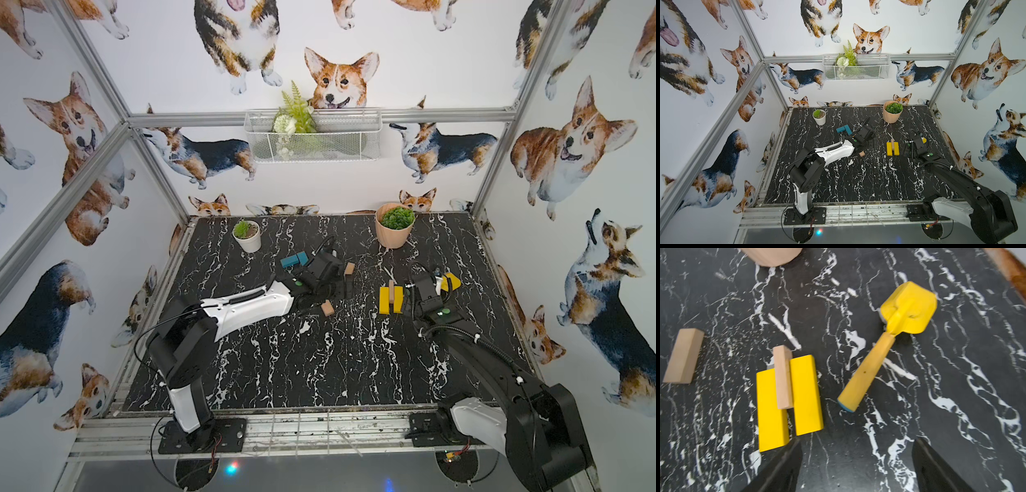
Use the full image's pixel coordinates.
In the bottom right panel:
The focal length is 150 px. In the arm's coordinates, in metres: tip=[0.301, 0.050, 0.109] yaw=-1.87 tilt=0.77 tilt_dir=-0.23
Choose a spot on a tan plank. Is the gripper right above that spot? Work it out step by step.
Tan plank: pixel (783, 378)
Going straight down, the gripper lands at: (863, 426)
Error right in the image ≈ -0.099 m
Error up in the image ≈ 0.053 m
Image right, in the arm's axes = (cos(yaw), sin(yaw)) = (cos(-1.87), sin(-1.87)) = (-0.295, -0.956)
Image up, in the arm's axes = (-sin(yaw), cos(yaw)) = (0.956, -0.295)
Move = error right × image right + error up × image up = -0.099 × (-0.295, -0.956) + 0.053 × (0.956, -0.295) = (0.080, 0.079) m
Goal = tip + move = (0.301, 0.050) + (0.080, 0.079) = (0.381, 0.129) m
Length of the move = √(0.080² + 0.079²) = 0.112 m
Lined up (within 0.02 m)? 0.112 ≥ 0.02, so no
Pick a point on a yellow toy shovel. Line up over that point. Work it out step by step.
Yellow toy shovel: pixel (882, 352)
Going straight down, the gripper lands at: (863, 426)
Error right in the image ≈ 0.024 m
Error up in the image ≈ 0.083 m
Image right, in the arm's axes = (cos(yaw), sin(yaw)) = (cos(-1.87), sin(-1.87)) = (-0.295, -0.956)
Image up, in the arm's axes = (-sin(yaw), cos(yaw)) = (0.956, -0.295)
Move = error right × image right + error up × image up = 0.024 × (-0.295, -0.956) + 0.083 × (0.956, -0.295) = (0.072, -0.047) m
Goal = tip + move = (0.301, 0.050) + (0.072, -0.047) = (0.373, 0.003) m
Length of the move = √(0.072² + (-0.047)²) = 0.086 m
Already lined up (within 0.02 m)? 0.086 ≥ 0.02, so no
